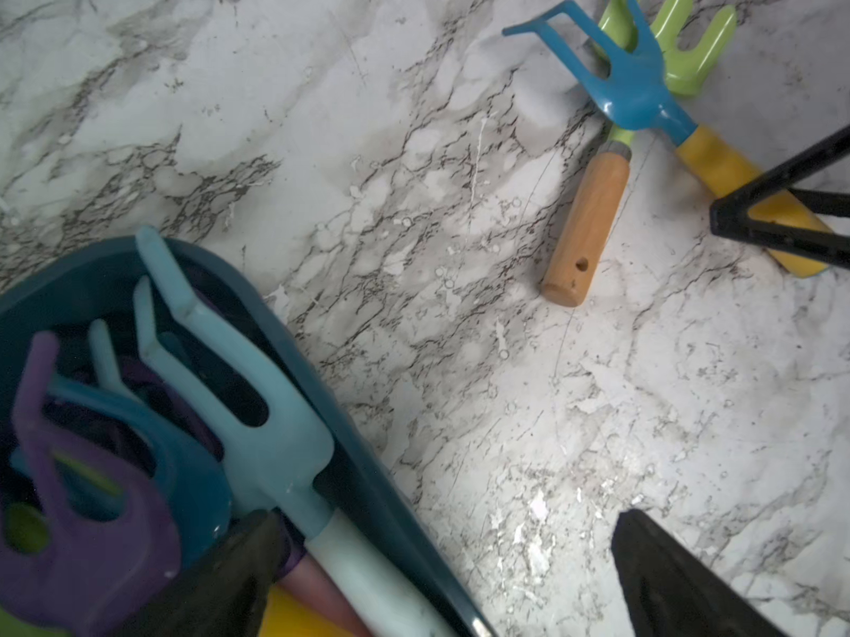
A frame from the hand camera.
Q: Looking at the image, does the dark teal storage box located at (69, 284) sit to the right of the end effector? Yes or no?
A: no
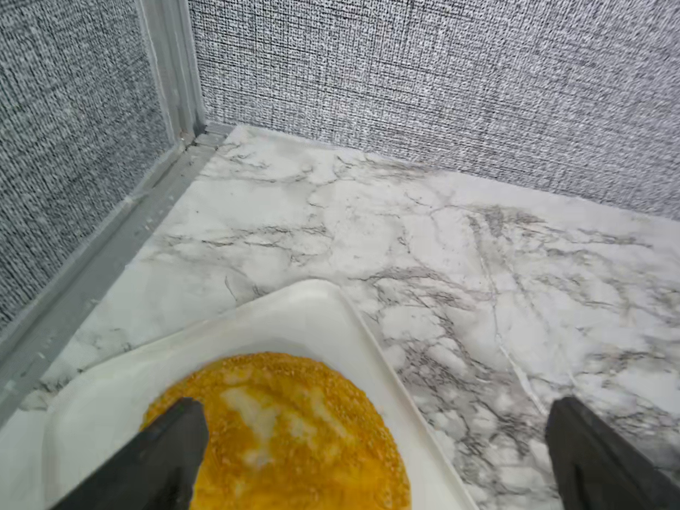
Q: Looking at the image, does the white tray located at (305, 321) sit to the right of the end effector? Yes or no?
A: no
